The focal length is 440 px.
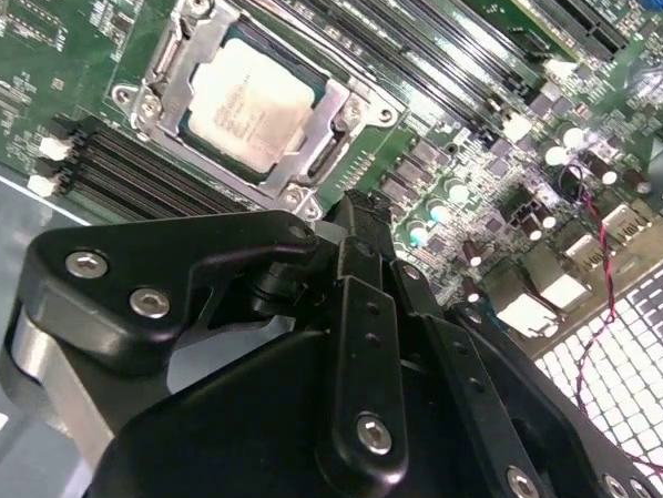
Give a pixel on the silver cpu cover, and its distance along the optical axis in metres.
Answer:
[335,120], 0.178 metres

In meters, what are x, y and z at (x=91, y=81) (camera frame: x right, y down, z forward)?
(-0.099, -0.069, 0.178)

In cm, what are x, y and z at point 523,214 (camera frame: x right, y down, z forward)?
(8.3, -1.5, 19.0)

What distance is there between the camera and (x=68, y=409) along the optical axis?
0.220ft

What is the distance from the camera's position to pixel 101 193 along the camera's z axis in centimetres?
20.3

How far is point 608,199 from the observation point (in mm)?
187

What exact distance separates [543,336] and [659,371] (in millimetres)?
52

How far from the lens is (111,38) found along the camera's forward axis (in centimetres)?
16.9

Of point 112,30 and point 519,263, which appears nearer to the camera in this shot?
point 112,30

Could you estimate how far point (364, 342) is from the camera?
3.18 inches

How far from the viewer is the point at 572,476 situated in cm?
8.2

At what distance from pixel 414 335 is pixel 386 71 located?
0.111 m

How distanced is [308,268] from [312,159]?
8.7cm

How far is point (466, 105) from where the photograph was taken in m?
0.173

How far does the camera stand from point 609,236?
0.617ft

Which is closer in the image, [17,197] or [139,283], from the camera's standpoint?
[139,283]

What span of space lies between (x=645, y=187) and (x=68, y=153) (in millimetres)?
241

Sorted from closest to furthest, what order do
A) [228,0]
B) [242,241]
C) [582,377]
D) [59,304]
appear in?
[59,304] → [242,241] → [228,0] → [582,377]
